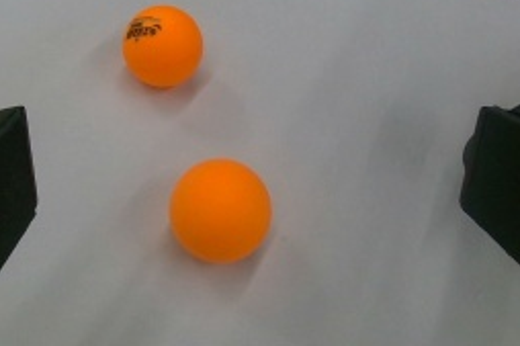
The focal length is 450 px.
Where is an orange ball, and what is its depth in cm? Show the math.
Location: (220, 199)
Edges: (221, 160), (221, 263)
Size in the image = 263 - 160 = 103 px
Physical size ~ 3.9 cm
Distance from the camera = focal length * physical size / size in the image = 450 * 3.9 / 103 = 17.0 cm
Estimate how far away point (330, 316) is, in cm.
18.0
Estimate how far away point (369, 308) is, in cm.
18.5
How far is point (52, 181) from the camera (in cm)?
19.4
